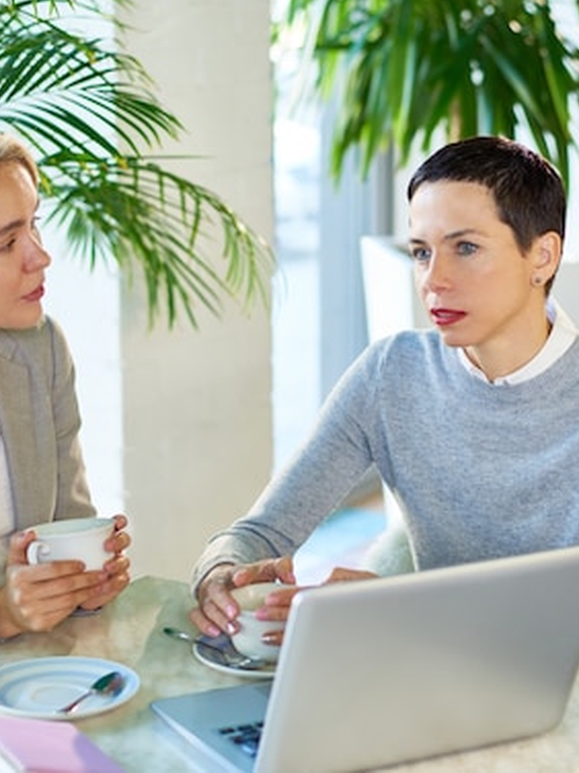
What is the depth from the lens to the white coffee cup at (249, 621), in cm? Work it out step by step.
Edges: (261, 582), (261, 662)
True span parallel to the image plane ≈ 8.5 cm
Span in the image = 662 - 582 = 80 px
Focal length ≈ 1700 px
Depth = focal length × true span / span in the image = 1700 × 8.5 / 80 = 180.6 cm
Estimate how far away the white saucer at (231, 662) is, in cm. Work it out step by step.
Edges: (192, 653), (274, 676)
True span parallel to the image plane ≈ 9.0 cm
Span in the image = √((274 - 192)² + (676 - 653)²) = 85 px
Depth = focal length × true span / span in the image = 1700 × 9.0 / 85 = 180.0 cm
